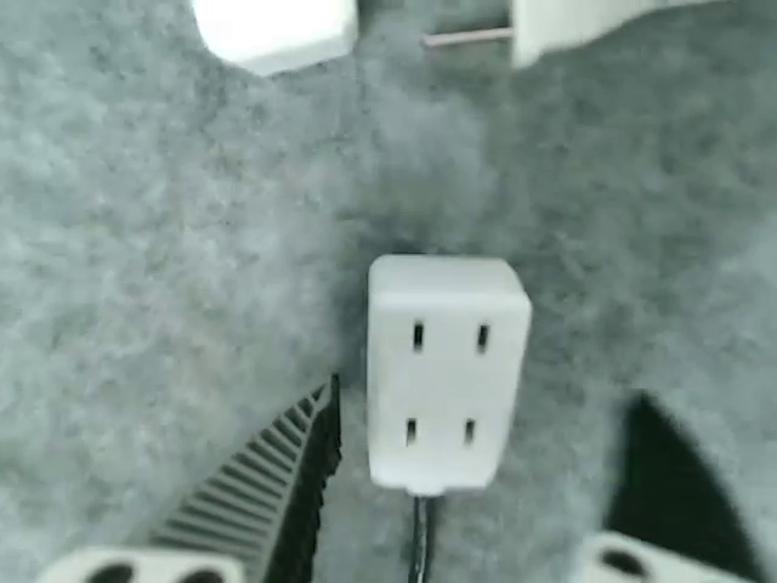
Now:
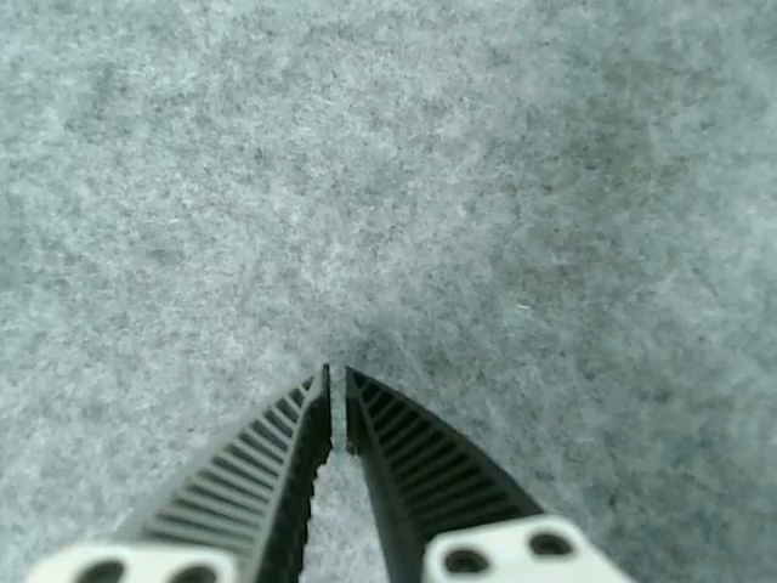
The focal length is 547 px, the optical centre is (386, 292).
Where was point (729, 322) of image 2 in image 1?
[155, 116]
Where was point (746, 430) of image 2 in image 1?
[203, 251]
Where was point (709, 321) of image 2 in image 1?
[128, 116]
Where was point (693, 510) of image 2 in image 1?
[156, 340]
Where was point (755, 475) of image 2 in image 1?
[224, 299]
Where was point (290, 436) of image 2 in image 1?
on the gripper
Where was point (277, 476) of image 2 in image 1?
on the gripper
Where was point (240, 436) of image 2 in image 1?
on the gripper
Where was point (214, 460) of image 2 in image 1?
on the gripper
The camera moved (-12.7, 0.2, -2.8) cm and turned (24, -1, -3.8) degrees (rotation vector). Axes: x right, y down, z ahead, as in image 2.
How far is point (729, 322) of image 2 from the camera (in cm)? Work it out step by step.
In image 1: (155, 116)
Lens distortion: small
With the camera's turn undone = (155, 116) rotated by (-24, 1, 3.8) degrees = (181, 338)
Disparity in x = 181 − 729 = -548 px
Pixels from centre = 181 − 386 = -205 px
Depth = (focal length × move right − pixels from centre × move ahead) / disparity = (547 × (-12.7) − (-205) × (-2.8)) / (-548) = (-6946.9 − 574) / (-548) = -7520.9 / (-548) = 13.7 cm
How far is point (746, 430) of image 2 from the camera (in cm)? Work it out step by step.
In image 1: (203, 251)
Lens distortion: small
With the camera's turn undone = (203, 251) rotated by (-24, 1, 3.8) degrees = (199, 475)
Disparity in x = 199 − 746 = -547 px
Pixels from centre = 199 − 386 = -187 px
Depth = (focal length × move right − pixels from centre × move ahead) / disparity = (547 × (-12.7) − (-187) × (-2.8)) / (-547) = (-6946.9 − 523.6) / (-547) = -7470.5 / (-547) = 13.7 cm
